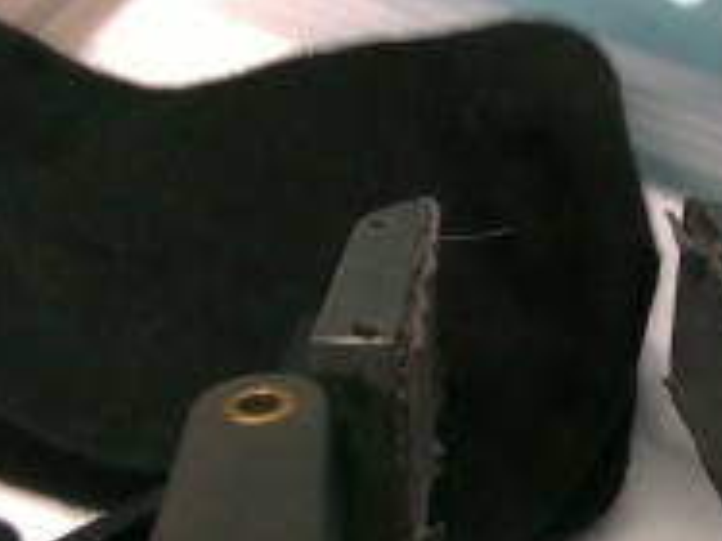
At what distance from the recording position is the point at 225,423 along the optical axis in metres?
0.068

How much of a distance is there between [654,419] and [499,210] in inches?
1.57

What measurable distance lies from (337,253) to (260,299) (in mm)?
13

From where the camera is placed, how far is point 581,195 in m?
0.115

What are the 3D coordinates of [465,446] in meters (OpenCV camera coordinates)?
(0.013, 0.021, 0.099)

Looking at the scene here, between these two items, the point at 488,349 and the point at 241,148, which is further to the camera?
the point at 241,148

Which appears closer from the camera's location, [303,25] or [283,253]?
[283,253]

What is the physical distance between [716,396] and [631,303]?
0.022 meters

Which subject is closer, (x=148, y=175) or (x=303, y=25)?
(x=148, y=175)

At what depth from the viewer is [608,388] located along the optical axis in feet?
0.322

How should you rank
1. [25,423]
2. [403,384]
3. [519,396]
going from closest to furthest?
[403,384] < [519,396] < [25,423]

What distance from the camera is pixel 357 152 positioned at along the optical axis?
0.142m

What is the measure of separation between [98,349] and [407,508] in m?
0.070

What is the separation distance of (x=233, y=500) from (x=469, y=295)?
6.0 centimetres

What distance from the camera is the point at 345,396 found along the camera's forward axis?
2.87 inches

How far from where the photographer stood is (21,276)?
145 mm

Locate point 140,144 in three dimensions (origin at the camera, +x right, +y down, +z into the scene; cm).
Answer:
(-4.0, -2.4, 16.2)

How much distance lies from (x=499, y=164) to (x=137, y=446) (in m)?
0.065

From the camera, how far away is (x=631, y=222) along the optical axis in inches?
4.30

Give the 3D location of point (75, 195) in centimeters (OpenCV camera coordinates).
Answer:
(-5.0, -1.4, 15.7)

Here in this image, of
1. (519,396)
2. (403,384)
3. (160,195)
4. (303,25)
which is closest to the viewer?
(403,384)

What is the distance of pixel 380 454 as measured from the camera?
0.073m

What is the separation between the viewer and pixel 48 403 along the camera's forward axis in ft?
0.407
